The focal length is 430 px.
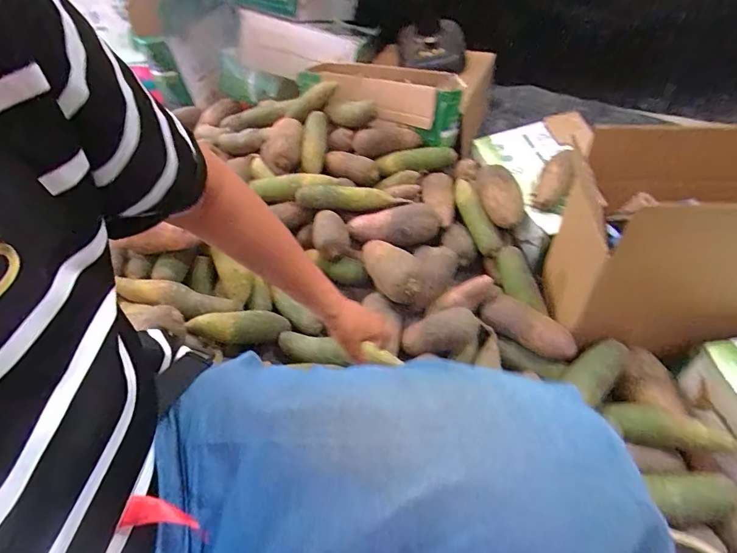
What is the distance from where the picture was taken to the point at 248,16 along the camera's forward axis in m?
1.13

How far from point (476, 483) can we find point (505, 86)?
1.27 m

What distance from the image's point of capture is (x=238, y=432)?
11.37 inches

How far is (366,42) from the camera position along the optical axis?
114.0cm

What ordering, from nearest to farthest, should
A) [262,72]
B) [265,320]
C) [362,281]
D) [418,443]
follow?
[418,443] → [265,320] → [362,281] → [262,72]

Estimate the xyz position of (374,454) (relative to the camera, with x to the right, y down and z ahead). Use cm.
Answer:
(0.3, 9.2, 22.1)

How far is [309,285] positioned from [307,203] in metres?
0.49

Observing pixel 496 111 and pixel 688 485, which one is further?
pixel 496 111

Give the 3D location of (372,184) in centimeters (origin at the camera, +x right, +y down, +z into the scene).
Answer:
(0.9, -21.0, 96.9)

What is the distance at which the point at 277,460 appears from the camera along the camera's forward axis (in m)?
0.27

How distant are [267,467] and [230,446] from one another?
3.5 centimetres

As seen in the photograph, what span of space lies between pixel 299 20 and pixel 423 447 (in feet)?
3.81

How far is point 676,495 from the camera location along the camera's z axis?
1.728 feet

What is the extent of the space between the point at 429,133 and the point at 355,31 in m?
0.43

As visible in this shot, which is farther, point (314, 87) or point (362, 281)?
point (314, 87)

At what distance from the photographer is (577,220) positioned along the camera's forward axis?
0.77 metres

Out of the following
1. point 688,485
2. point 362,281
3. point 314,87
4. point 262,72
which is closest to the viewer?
point 688,485

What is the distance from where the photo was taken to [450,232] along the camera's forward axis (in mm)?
907

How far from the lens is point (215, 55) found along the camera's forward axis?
1.31 m

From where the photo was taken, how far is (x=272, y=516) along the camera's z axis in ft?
0.90

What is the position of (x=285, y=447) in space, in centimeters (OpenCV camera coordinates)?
(-5.2, 10.6, 26.5)

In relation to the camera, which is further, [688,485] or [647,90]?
[647,90]

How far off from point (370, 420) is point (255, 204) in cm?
27.0
